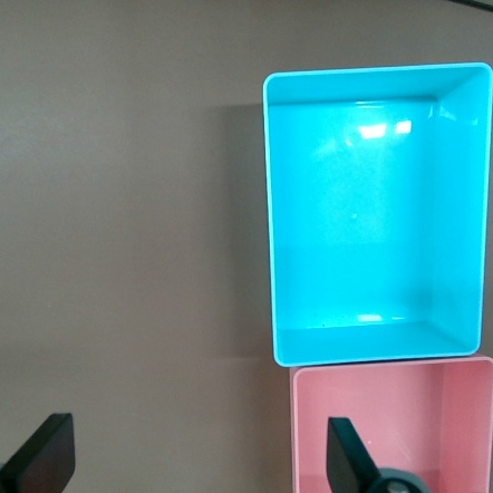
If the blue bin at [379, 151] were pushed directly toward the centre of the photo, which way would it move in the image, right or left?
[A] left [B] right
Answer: A
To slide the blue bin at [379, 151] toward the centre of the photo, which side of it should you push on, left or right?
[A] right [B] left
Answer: A
